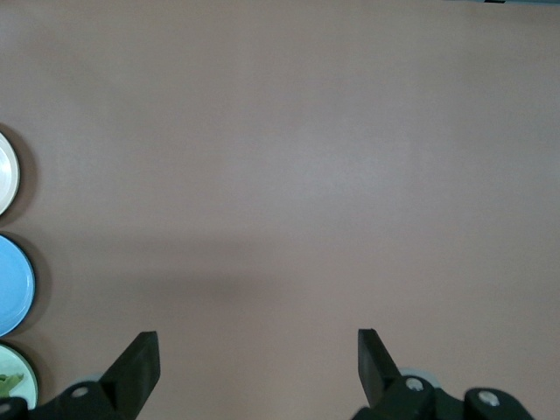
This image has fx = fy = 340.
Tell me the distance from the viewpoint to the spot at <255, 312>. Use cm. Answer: Roughly 64.8 centimetres.
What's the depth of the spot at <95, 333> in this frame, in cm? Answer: It's about 64.1 centimetres away.
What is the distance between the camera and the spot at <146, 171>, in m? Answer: 0.626 metres or so.
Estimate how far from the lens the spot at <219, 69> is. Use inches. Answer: The spot at <219, 69> sits about 24.3 inches away.
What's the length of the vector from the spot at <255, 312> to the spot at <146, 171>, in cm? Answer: 33.7 centimetres
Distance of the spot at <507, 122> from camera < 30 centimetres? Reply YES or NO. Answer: NO
